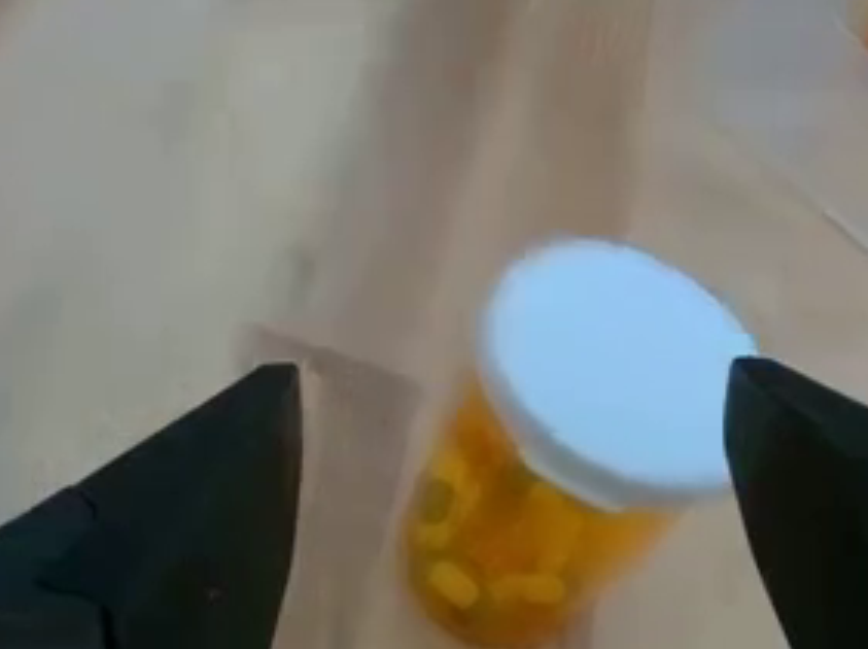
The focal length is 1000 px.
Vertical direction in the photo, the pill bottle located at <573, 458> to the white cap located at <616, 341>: up.
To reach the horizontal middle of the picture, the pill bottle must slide left.
